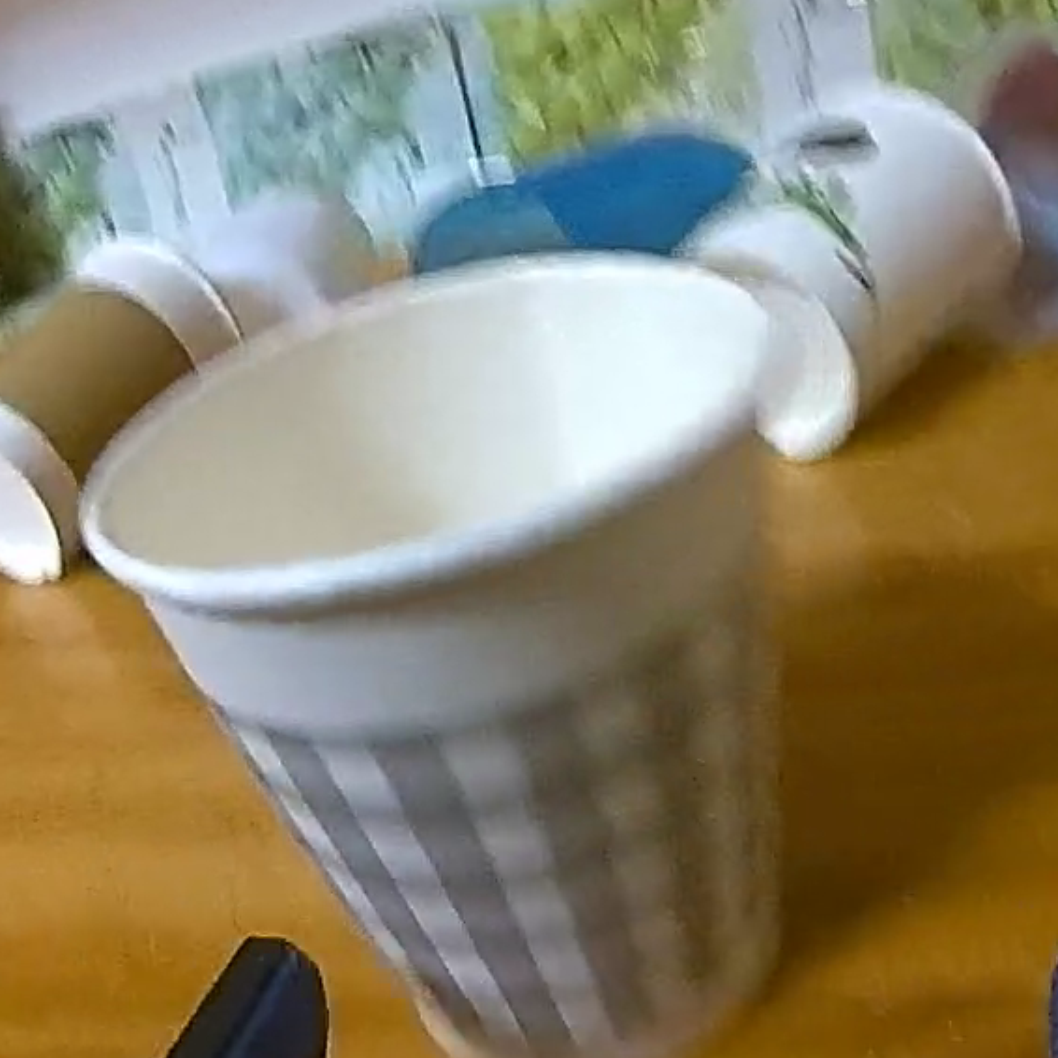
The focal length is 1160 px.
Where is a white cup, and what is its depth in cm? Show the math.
Pixel: (576, 872)
Edges: (193, 680), (772, 667)
Apparent span = √((772 - 193)² + (680 - 667)²) = 579 px
True span ≈ 5.5 cm
Depth = focal length · true span / apparent span = 1160 · 5.5 / 579 = 11.0 cm
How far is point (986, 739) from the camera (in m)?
0.18
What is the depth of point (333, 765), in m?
0.10
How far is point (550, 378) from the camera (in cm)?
13.4
